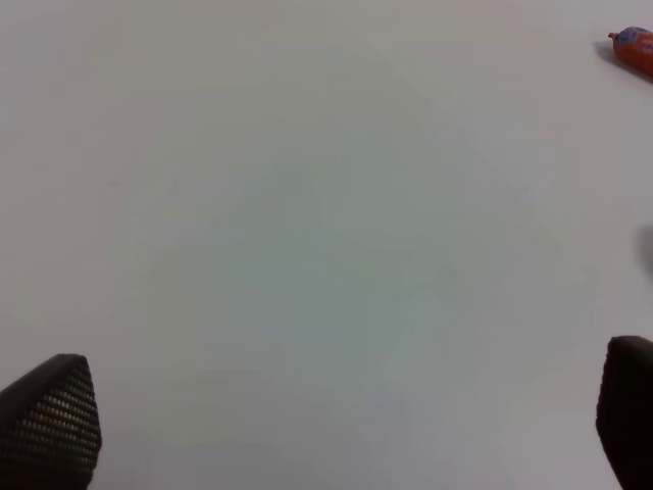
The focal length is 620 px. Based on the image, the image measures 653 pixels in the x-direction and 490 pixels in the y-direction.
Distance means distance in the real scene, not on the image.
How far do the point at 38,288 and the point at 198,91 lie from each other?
0.647 ft

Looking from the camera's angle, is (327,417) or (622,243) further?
(622,243)

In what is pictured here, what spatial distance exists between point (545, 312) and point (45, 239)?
331 mm

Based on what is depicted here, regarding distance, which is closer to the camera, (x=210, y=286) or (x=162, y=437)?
(x=162, y=437)

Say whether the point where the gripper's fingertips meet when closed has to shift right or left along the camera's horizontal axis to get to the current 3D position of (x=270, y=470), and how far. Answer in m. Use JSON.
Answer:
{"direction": "left", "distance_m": 0.036}

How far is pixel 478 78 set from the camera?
1.693ft

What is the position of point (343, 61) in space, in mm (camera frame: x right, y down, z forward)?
(11, -154, 523)

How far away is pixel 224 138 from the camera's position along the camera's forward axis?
1.549 feet

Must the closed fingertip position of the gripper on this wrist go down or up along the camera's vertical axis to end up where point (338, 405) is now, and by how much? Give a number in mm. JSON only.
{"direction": "down", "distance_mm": 65}

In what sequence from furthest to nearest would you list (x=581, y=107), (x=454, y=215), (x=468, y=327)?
(x=581, y=107) > (x=454, y=215) > (x=468, y=327)

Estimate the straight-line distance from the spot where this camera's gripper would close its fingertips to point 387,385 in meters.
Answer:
0.260

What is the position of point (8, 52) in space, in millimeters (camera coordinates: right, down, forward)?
(-263, -159, 514)

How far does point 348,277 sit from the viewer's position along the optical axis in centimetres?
41.1

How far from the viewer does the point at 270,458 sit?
34.7 centimetres

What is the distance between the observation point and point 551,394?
1.221ft

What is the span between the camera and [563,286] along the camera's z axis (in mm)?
412

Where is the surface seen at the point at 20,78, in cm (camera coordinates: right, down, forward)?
(-24.5, -13.3, 49.8)

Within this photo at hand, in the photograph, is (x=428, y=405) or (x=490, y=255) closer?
(x=428, y=405)

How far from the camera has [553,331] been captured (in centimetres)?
39.4

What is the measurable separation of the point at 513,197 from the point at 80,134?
1.059 ft

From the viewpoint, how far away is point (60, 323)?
38.6cm

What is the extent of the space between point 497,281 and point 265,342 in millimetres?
157

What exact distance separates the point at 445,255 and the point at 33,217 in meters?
0.281

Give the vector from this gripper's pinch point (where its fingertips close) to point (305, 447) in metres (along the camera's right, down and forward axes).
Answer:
(-0.017, 0.085, 0.231)

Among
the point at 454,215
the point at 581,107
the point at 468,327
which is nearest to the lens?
the point at 468,327

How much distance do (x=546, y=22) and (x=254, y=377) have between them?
1.337 ft

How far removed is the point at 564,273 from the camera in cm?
41.8
